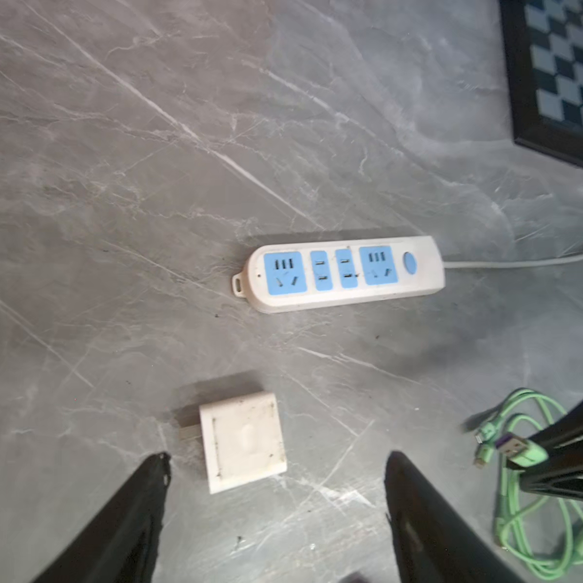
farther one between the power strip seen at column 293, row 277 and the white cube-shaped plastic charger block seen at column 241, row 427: power strip
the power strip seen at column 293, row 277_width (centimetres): 5.3
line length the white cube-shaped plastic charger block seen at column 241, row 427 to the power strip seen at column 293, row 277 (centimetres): 11.6
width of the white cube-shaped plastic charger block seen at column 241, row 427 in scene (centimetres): 5.4
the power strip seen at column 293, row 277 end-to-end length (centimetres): 20.1
